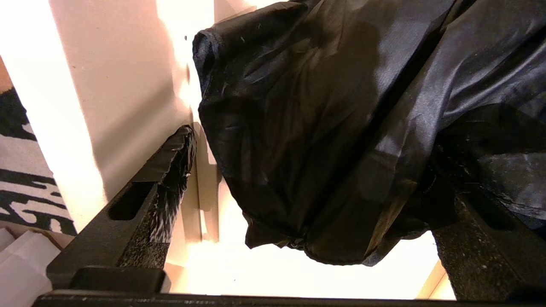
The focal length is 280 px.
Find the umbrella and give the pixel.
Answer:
(324,128)

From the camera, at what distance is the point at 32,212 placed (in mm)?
810

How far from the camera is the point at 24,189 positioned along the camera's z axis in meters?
0.772

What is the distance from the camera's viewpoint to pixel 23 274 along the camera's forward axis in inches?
30.13

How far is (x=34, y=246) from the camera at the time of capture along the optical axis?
2.663 feet
